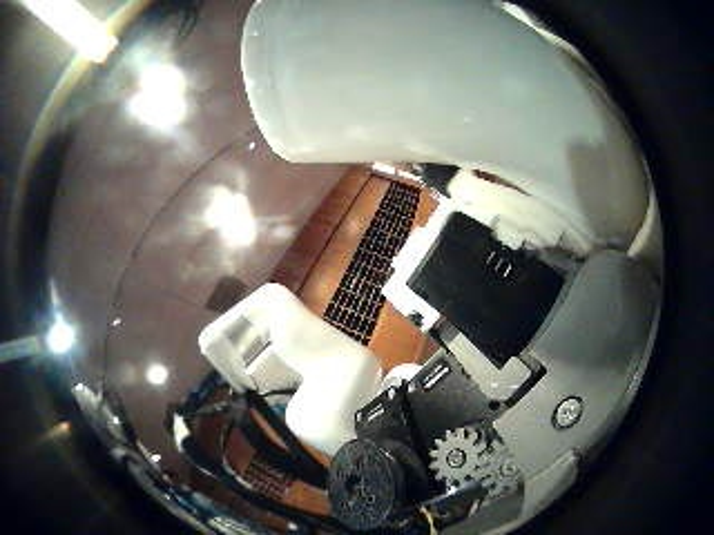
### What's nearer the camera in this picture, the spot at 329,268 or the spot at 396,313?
the spot at 396,313

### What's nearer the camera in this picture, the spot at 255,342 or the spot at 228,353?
the spot at 228,353

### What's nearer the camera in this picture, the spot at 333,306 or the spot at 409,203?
the spot at 333,306

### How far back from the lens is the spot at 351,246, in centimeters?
338 centimetres

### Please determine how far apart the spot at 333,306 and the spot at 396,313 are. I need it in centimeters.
107 centimetres

